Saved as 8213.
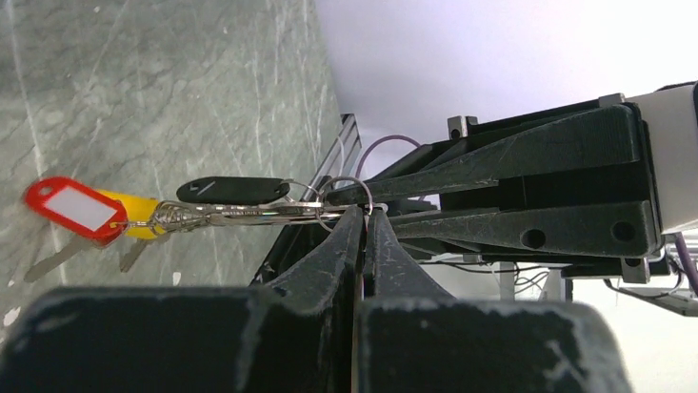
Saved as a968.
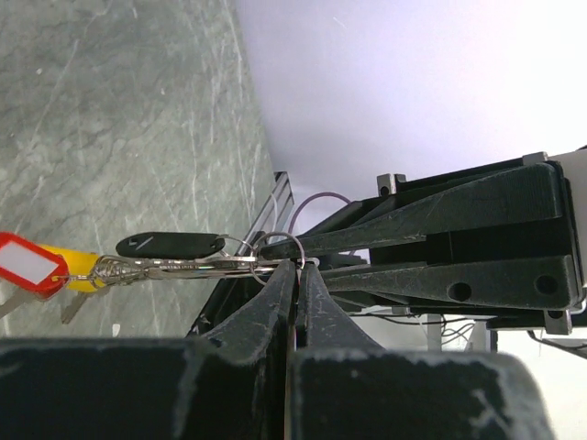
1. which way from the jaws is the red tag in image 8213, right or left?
left
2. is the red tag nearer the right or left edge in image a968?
left
